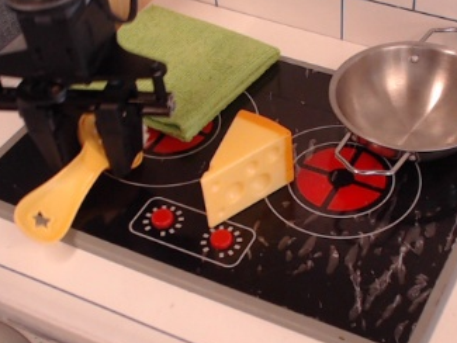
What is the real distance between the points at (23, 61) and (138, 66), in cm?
6.5
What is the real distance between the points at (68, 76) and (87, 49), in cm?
1.7
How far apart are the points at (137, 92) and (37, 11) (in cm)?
6.9
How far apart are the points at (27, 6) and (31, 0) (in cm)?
0.5
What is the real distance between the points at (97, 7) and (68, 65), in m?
0.035
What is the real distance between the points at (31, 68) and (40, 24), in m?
0.035
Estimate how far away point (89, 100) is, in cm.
45.1
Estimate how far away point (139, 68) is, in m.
0.434
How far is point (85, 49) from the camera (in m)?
0.427
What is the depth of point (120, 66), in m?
0.436
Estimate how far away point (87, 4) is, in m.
0.428
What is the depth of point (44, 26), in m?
0.415
